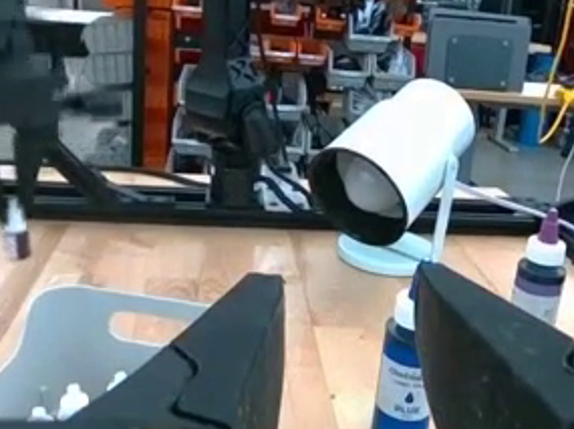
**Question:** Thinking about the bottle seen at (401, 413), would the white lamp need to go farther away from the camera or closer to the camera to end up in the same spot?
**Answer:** closer

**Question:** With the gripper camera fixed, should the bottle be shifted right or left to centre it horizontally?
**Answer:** left

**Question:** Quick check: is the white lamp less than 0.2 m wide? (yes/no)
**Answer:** yes

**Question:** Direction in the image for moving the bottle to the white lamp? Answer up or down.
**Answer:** up

